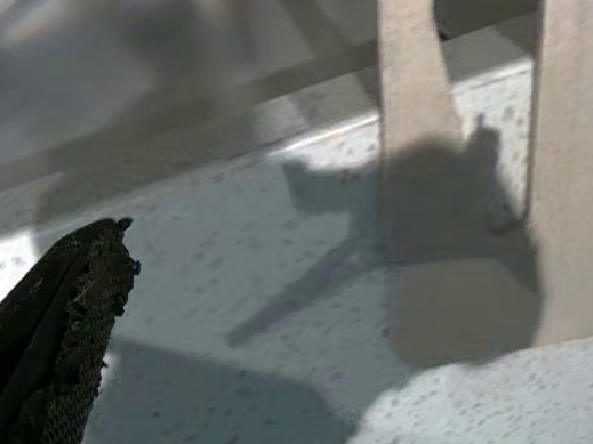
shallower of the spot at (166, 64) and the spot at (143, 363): the spot at (143, 363)
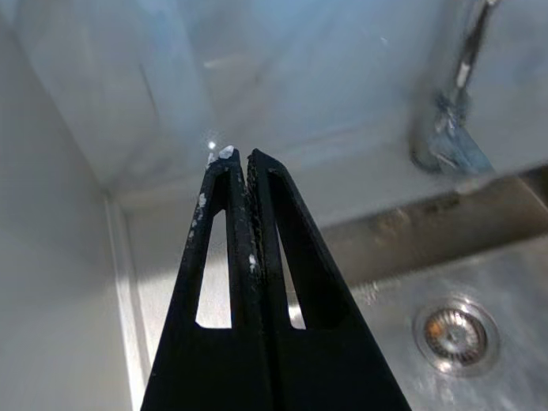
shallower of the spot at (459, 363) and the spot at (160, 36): the spot at (160, 36)
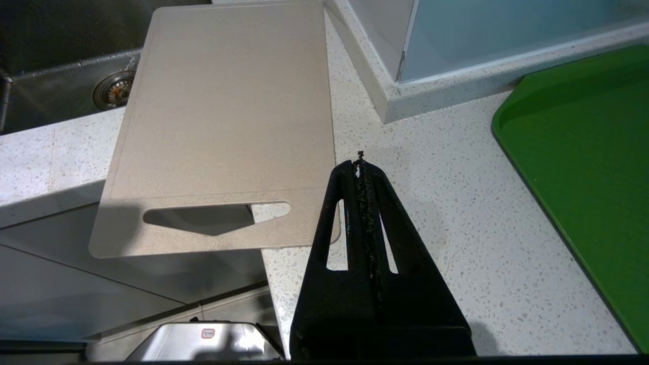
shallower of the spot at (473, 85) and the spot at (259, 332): the spot at (473, 85)
